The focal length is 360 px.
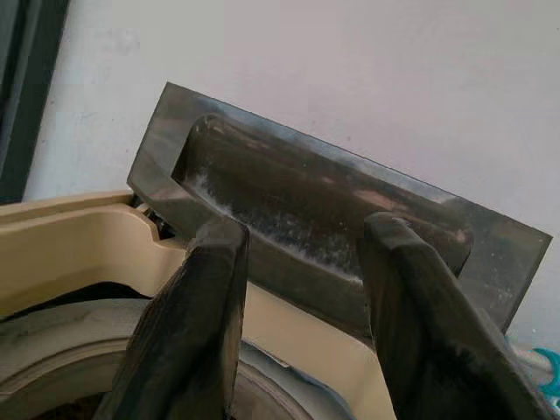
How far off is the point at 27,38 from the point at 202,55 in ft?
0.96

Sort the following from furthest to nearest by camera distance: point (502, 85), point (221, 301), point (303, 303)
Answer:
point (502, 85)
point (303, 303)
point (221, 301)

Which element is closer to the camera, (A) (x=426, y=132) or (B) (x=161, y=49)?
(A) (x=426, y=132)

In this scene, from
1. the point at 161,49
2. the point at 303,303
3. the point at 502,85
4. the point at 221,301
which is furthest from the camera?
the point at 161,49

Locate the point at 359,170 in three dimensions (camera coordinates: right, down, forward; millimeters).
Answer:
(74, -35, 334)

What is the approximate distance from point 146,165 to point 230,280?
35.4cm

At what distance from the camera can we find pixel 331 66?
0.47m

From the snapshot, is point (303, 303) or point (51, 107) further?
point (51, 107)

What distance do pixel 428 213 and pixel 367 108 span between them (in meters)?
0.21

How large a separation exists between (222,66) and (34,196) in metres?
0.47

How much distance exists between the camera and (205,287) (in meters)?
0.06

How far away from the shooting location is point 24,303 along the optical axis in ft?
1.01

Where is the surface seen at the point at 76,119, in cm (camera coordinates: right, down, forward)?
(-37.3, -15.9, 63.5)

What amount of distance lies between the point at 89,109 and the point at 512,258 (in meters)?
0.67

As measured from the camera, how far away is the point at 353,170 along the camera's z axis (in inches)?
13.20

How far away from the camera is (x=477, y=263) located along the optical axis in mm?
295

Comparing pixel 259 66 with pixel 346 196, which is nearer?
pixel 346 196

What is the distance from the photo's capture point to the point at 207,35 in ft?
1.74

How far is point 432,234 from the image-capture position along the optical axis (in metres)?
0.31

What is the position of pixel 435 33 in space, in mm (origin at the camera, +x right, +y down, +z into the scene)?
(190, -214, 431)

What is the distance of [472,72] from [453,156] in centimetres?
10.2

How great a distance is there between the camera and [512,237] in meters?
0.29

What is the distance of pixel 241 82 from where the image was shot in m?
0.52
